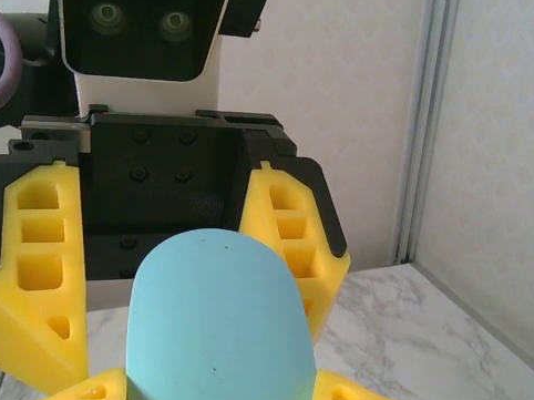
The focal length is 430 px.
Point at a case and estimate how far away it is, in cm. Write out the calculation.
Position in the image: (222, 348)
Opposite edges: (126, 360), (314, 360)
Apparent size = 314 - 126 = 188 px
True size ≈ 3.9 cm
Depth = focal length * true size / apparent size = 430 * 3.9 / 188 = 8.9 cm
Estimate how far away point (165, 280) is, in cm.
10.2
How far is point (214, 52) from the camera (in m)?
0.152
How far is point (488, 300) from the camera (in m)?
0.683
